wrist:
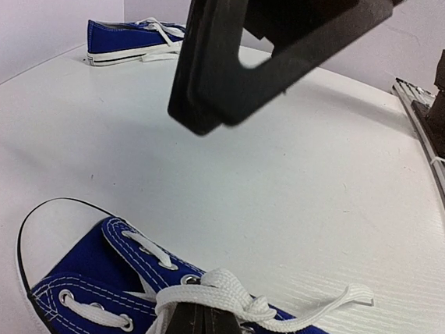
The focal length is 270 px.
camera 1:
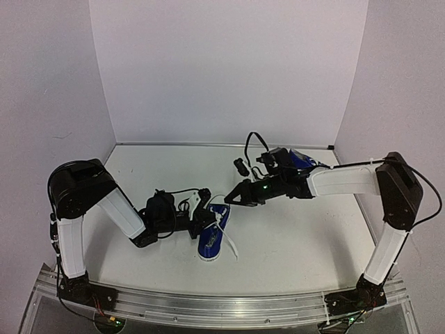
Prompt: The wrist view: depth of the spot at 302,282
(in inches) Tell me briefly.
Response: The depth is 6.9 inches.

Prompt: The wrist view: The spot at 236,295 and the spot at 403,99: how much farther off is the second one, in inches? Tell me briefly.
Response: 15.5 inches.

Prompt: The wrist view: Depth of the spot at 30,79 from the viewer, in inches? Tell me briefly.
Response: That's 14.2 inches.

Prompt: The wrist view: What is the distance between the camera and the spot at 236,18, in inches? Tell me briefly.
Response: 2.5 inches from the camera.

